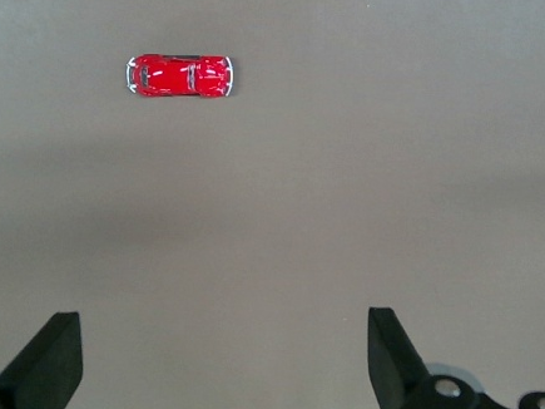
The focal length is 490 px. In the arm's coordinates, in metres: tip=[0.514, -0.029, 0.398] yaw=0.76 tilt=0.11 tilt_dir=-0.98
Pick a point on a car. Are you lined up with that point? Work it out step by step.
Car: at (155, 75)
Where the gripper would land: (255, 119)
Gap right in the image ≈ -0.103 m
Gap up in the image ≈ 0.054 m
Image right, in the arm's axes = (cos(yaw), sin(yaw)) = (cos(0.76), sin(0.76)) = (0.725, 0.689)
Image up, in the arm's axes = (-sin(yaw), cos(yaw)) = (-0.689, 0.725)
Move = gap right * image right + gap up * image up = -0.103 * (0.725, 0.689) + 0.054 * (-0.689, 0.725) = (-0.112, -0.032) m
New position = tip + move = (0.514, -0.029) + (-0.112, -0.032) = (0.402, -0.061) m
Distance to move = sqrt((-0.112)^2 + (-0.032)^2) = 0.116 m
Lined up (within 0.02 m)? 0.116 >= 0.02, so no
